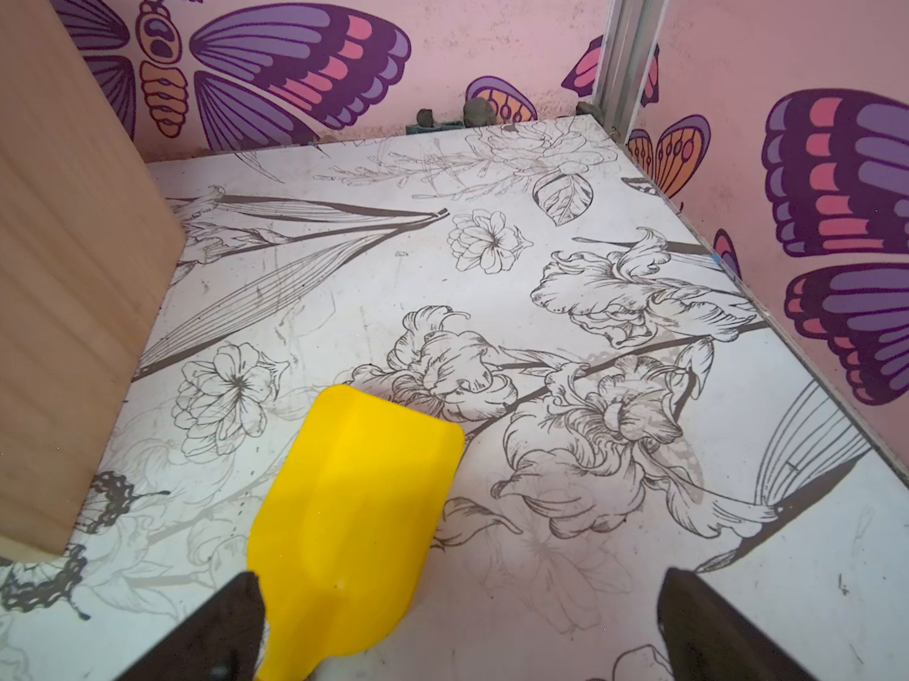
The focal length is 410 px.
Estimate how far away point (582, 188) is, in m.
0.319
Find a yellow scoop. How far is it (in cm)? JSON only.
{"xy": [341, 532], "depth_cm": 16.2}
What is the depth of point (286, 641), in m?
0.142
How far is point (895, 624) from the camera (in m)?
0.148
